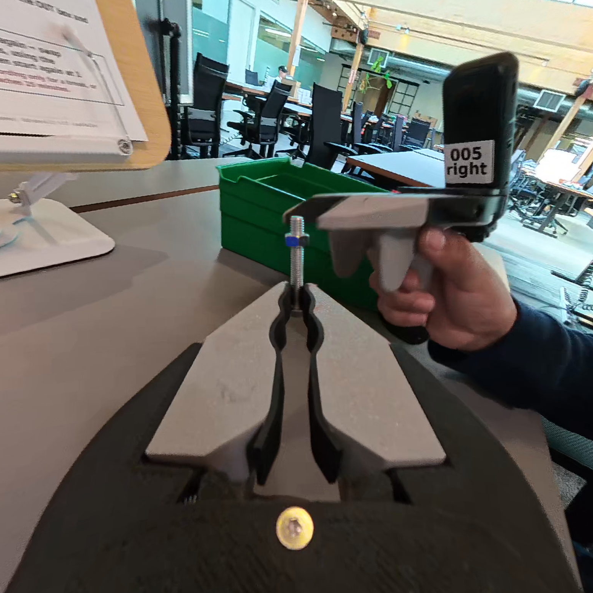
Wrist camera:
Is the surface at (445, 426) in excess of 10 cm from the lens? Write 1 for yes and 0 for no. 0
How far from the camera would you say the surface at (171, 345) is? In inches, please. 10.1 in or so.
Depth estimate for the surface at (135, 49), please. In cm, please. The surface at (135, 49) sits about 31.6 cm away.
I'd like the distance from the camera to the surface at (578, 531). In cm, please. 40.6 cm from the camera.
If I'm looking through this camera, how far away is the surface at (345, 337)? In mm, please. The surface at (345, 337) sits about 97 mm away.
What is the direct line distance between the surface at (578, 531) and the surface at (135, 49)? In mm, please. They're about 794 mm apart.
